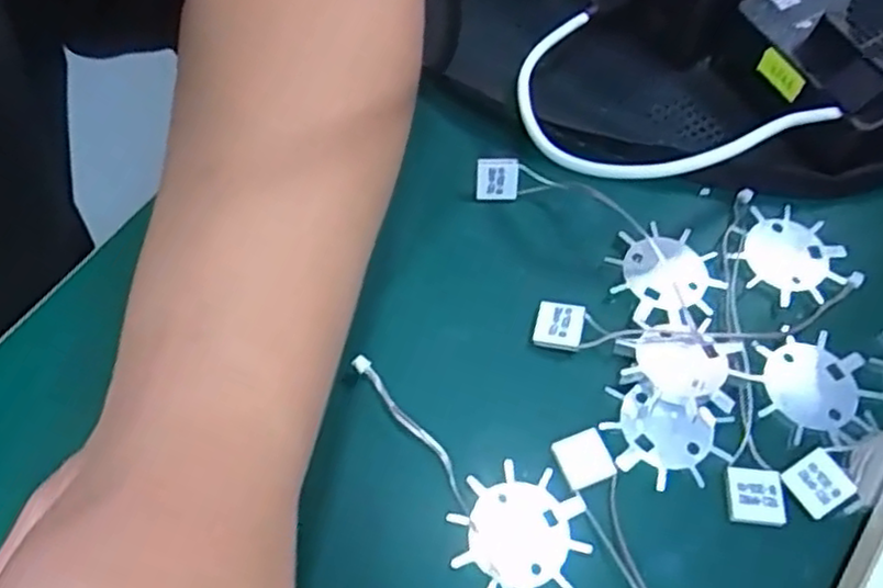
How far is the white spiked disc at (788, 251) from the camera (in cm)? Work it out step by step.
Edges: (729, 255), (847, 254)
Physical size ~ 4.3 cm
Size in the image = sqrt((847 - 729)**2 + (255 - 254)**2) = 118 px
Focal length ~ 760 px
Distance from the camera = focal length * physical size / size in the image = 760 * 4.3 / 118 = 27.7 cm
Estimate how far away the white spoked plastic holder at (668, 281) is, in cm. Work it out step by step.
Edges: (611, 288), (726, 288)
Physical size ~ 4.1 cm
Size in the image = 726 - 611 = 115 px
Distance from the camera = focal length * physical size / size in the image = 760 * 4.1 / 115 = 27.1 cm
